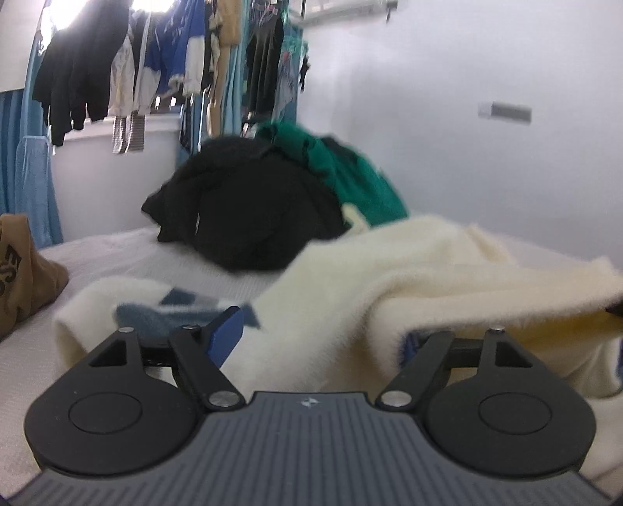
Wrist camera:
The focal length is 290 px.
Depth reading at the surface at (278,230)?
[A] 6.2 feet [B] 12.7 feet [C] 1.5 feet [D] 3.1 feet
C
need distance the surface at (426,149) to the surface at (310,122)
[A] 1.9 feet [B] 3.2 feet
B
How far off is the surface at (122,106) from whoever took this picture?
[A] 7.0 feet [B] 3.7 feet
B
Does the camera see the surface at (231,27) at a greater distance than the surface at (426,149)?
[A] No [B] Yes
A
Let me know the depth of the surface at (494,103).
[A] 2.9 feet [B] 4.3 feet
B
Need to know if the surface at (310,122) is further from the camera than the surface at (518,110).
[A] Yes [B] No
A
